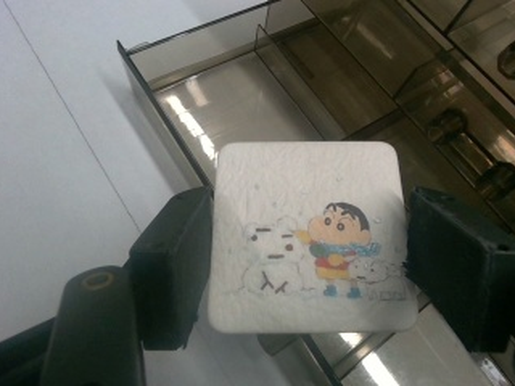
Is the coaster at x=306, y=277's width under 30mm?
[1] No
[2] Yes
1
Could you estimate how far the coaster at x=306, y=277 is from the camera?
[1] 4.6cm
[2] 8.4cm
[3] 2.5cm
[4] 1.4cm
2
